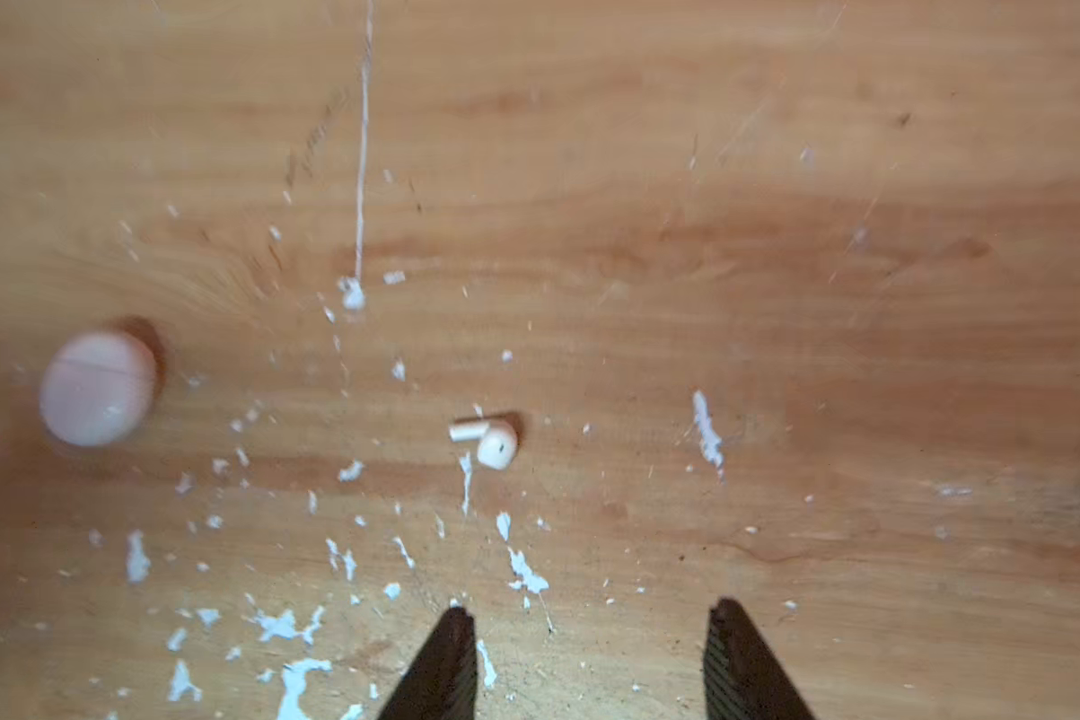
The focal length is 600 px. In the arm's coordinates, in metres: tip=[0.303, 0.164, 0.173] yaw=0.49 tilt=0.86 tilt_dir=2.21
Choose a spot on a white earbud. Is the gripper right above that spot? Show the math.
White earbud: at (490, 431)
Spot straight below the gripper: (664, 586)
Offset right in the picture ~ -0.070 m
Offset up in the picture ~ 0.056 m
Picture right, in the arm's axes = (cos(yaw), sin(yaw)) = (cos(0.49), sin(0.49)) = (0.882, 0.471)
Picture up, in the arm's axes = (-sin(yaw), cos(yaw)) = (-0.471, 0.882)
Move = offset right * picture right + offset up * picture up = -0.070 * (0.882, 0.471) + 0.056 * (-0.471, 0.882) = (-0.088, 0.016) m
New position = tip + move = (0.303, 0.164) + (-0.088, 0.016) = (0.215, 0.180) m
Distance to move = sqrt((-0.088)**2 + 0.016**2) = 0.089 m
Lined up (within 0.02 m)? 0.089 >= 0.02, so no
